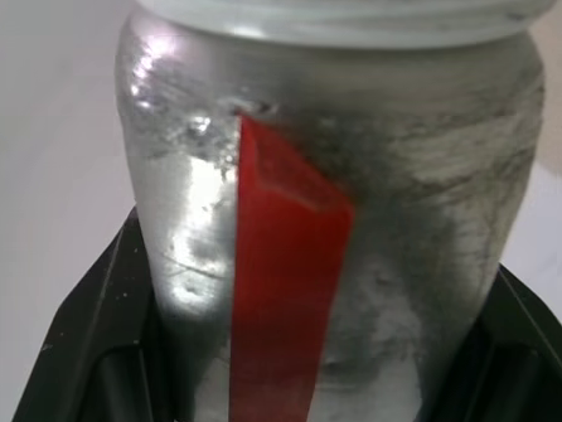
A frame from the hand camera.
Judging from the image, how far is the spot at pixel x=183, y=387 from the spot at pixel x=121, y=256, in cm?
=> 2.0
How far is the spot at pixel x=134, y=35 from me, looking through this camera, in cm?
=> 5.6
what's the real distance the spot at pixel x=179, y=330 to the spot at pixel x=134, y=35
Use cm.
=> 3.6
